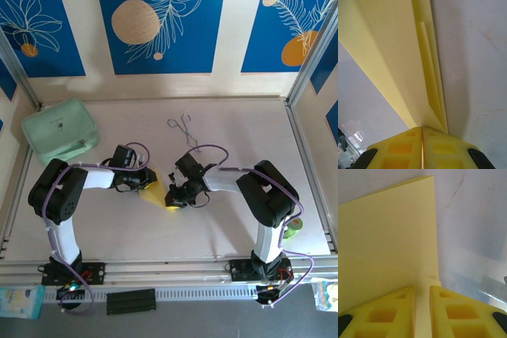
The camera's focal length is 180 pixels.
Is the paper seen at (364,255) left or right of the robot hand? left
